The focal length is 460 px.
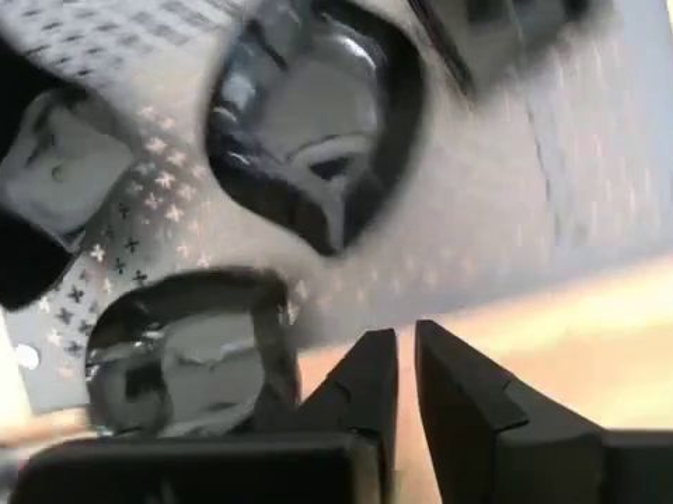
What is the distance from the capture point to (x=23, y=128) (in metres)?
0.199

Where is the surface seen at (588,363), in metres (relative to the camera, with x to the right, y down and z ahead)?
(0.192, 0.085, 0.334)

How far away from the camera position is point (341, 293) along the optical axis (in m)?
0.196

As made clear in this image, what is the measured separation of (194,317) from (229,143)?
68 millimetres

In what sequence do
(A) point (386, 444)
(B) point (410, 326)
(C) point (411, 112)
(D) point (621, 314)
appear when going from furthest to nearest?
(D) point (621, 314)
(B) point (410, 326)
(C) point (411, 112)
(A) point (386, 444)

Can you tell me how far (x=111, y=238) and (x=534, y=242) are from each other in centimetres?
18.2

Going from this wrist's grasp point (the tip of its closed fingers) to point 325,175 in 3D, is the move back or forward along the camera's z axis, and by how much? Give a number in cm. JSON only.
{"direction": "forward", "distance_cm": 6.6}

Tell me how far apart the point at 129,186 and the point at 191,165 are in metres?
0.028

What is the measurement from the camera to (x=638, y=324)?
0.329 meters

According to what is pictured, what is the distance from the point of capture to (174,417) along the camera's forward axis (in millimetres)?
177

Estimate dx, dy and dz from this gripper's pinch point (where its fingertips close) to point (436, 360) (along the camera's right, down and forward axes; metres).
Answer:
(0.003, 0.000, -0.027)

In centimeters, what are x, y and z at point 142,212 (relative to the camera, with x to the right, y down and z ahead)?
(-8.4, -1.7, 20.1)

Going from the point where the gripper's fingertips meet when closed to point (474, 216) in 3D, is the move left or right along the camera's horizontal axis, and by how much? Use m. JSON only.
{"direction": "right", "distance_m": 0.043}

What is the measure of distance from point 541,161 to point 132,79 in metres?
0.179

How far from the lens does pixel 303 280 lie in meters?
0.198

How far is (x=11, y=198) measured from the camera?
0.189 meters

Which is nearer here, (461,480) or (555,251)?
(461,480)

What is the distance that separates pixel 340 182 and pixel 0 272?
13.2 cm

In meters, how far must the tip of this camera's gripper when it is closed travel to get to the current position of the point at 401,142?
0.092

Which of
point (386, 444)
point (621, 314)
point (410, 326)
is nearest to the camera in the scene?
point (386, 444)

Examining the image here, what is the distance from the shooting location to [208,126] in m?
0.176

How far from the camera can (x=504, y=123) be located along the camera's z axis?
18.6 cm

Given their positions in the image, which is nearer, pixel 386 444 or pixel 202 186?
pixel 386 444

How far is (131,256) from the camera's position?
0.663ft

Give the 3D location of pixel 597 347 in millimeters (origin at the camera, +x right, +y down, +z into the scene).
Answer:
(199, 73, 333)

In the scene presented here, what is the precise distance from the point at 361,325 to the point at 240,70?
0.370 ft

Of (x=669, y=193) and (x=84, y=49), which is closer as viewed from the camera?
(x=669, y=193)
